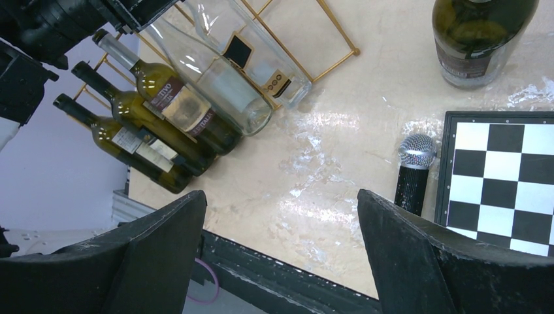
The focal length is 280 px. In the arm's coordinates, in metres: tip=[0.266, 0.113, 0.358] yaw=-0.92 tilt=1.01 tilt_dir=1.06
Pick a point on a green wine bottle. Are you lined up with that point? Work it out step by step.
Green wine bottle: at (480, 39)
Spot straight below the gripper: (399, 192)
Offset right in the image ≈ 0.101 m
Offset up in the image ≈ 0.131 m
Image right, in the arm's axes = (cos(yaw), sin(yaw)) = (cos(-0.92), sin(-0.92)) = (0.606, -0.796)
Image up, in the arm's axes = (-sin(yaw), cos(yaw)) = (0.796, 0.606)
Move = offset right * image right + offset up * image up = 0.101 * (0.606, -0.796) + 0.131 * (0.796, 0.606) = (0.165, -0.001) m
New position = tip + move = (0.266, 0.113) + (0.165, -0.001) = (0.431, 0.112) m
Length of the move = sqrt(0.165^2 + (-0.001)^2) = 0.165 m
Lined up (within 0.02 m)? 0.165 >= 0.02, so no
